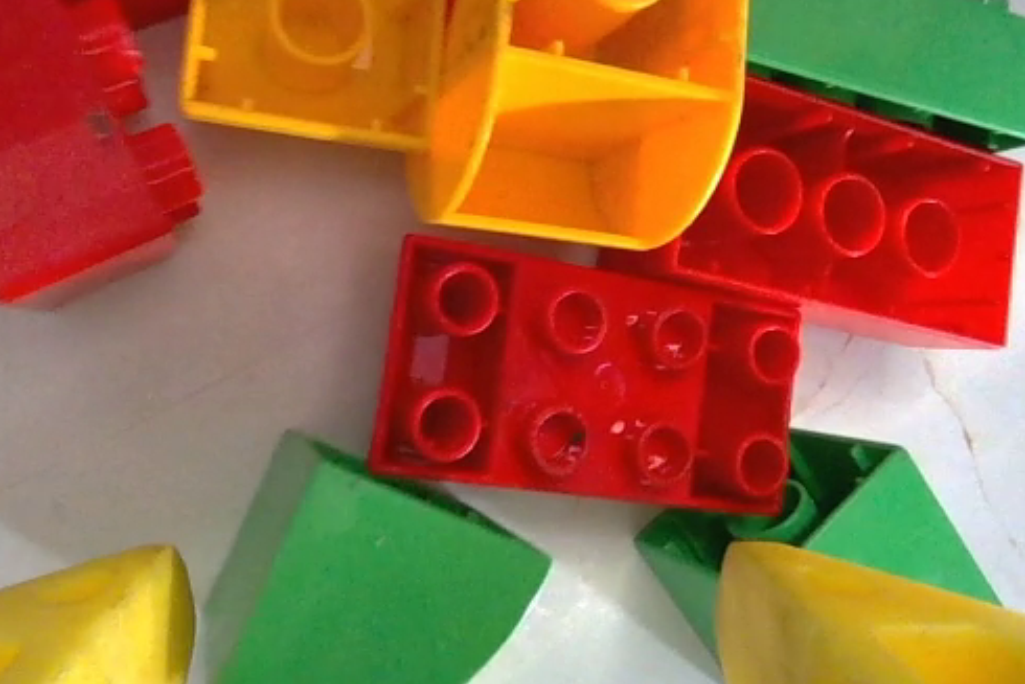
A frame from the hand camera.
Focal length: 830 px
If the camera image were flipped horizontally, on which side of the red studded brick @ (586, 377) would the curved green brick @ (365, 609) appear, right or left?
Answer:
right
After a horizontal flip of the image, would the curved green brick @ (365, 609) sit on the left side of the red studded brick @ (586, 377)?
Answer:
no
